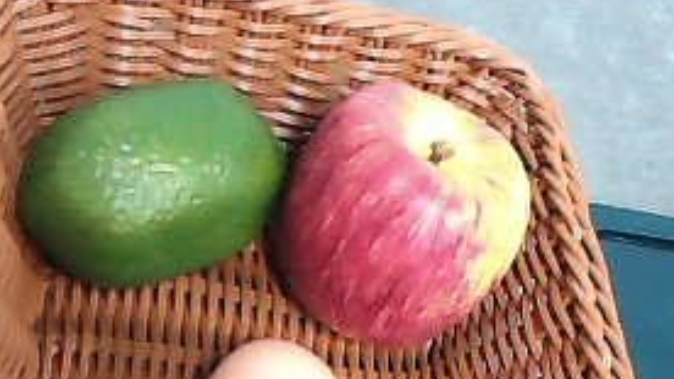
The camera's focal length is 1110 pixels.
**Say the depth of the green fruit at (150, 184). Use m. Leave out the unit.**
0.291

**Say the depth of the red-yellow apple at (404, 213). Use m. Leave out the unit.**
0.299

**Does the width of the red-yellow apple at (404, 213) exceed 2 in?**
yes

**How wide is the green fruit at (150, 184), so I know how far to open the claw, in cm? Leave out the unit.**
5.2

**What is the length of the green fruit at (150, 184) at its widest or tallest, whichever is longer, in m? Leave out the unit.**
0.074

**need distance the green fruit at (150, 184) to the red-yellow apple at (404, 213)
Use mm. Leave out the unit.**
68

